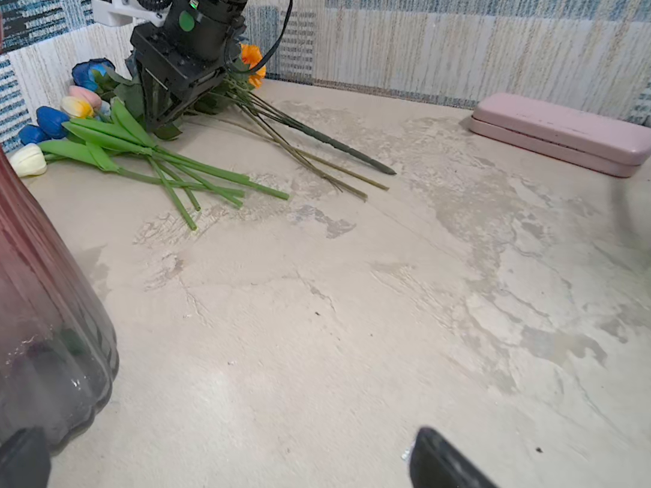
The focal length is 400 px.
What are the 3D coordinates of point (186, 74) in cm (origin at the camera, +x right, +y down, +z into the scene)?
(-12.1, -13.9, 32.7)

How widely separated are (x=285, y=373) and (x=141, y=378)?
0.324ft

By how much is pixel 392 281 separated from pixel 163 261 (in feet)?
0.647

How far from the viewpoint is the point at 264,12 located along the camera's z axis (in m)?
0.693

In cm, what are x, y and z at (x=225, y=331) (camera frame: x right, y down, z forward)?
(-7.7, 6.1, 29.8)

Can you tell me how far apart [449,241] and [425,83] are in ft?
1.189

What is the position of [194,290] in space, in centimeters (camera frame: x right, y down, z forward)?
(-11.1, 3.6, 32.3)

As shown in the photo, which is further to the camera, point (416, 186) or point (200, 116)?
point (200, 116)

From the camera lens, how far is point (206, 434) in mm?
241

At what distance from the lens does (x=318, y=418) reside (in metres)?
0.260

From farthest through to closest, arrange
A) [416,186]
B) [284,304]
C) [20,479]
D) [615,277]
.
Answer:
[416,186]
[615,277]
[284,304]
[20,479]

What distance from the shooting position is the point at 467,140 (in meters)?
0.542

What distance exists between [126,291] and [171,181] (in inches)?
6.38

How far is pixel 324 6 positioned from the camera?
656 millimetres

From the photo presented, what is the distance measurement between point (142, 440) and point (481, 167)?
42.5cm

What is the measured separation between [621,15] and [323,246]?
459 millimetres

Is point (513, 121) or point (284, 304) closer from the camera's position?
point (284, 304)

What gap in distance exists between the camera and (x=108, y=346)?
0.236m

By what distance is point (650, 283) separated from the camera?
1.239ft

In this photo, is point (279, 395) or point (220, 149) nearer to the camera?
point (279, 395)

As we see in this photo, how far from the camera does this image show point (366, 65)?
27.03 inches

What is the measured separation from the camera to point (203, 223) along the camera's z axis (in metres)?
0.389

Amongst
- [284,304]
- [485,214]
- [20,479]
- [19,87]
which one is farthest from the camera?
[19,87]
